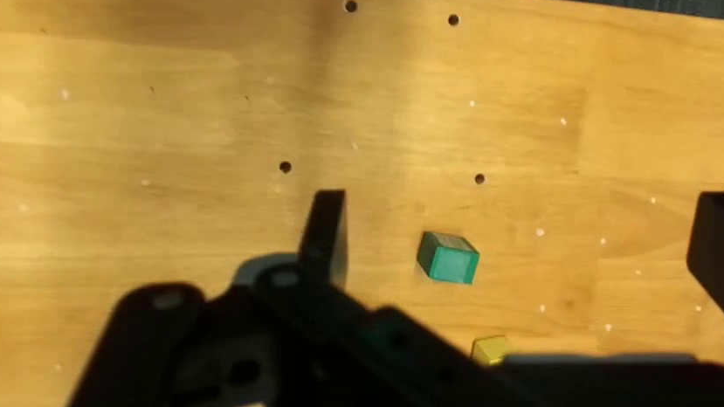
(1) From the camera's point of view, is the point at (65,244) more than 8.1 inches away? Yes or no?
Solution: yes
(2) What distance separates the point at (508,147) from the camera? Measure in inches. Say it as you would aloud.
Solution: twenty-one inches
(3) Range to the point at (486,118)? Measure in inches. Say it as you would aloud.
Solution: twenty-one inches
(4) how far away is the point at (610,232) from the camera in this shot
Measure in inches. Say it as you would aloud.
Solution: twenty-two inches
(5) Does the point at (228,144) fall at a range of less than 9 inches from the camera? Yes or no?
Solution: no
(6) Measure the point at (508,147) to the point at (610,232), straight line. Measure in inches. Say it as you would aloud.
Solution: five inches
